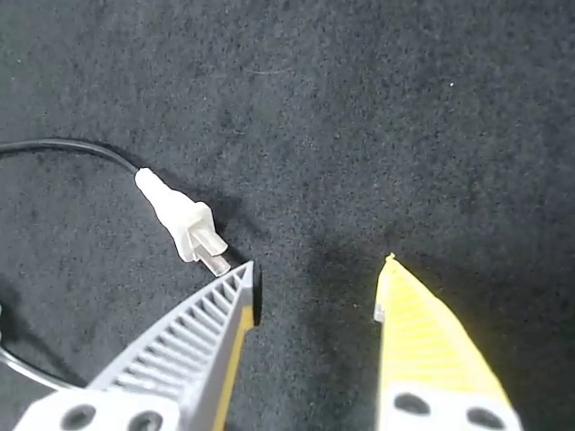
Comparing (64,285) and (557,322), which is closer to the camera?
(557,322)

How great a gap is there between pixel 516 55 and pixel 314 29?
0.217 ft

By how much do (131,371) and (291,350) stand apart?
68 millimetres

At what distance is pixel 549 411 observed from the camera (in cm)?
11.3

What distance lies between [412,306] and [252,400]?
0.072m

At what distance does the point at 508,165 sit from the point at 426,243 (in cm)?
3.3

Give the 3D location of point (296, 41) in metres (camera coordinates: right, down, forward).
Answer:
(0.007, -0.061, 0.149)

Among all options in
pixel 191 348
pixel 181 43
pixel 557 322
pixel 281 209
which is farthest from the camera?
pixel 181 43

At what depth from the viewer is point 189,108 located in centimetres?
16.3

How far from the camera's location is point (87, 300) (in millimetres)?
173

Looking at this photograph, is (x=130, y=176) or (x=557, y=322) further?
(x=130, y=176)

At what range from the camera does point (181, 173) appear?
0.162 meters

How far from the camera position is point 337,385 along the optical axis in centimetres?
13.4

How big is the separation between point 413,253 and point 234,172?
7.0 centimetres

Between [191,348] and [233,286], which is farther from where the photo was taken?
[233,286]

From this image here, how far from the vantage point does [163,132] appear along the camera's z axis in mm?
167

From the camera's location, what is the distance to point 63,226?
181 millimetres

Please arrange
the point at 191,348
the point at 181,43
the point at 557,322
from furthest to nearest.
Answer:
the point at 181,43 → the point at 557,322 → the point at 191,348

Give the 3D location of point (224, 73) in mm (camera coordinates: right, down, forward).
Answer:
(-21, -53, 159)

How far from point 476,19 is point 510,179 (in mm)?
52

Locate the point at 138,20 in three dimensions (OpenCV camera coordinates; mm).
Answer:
(-60, -82, 177)

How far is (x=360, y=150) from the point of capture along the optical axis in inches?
5.43

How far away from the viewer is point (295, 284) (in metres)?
0.142
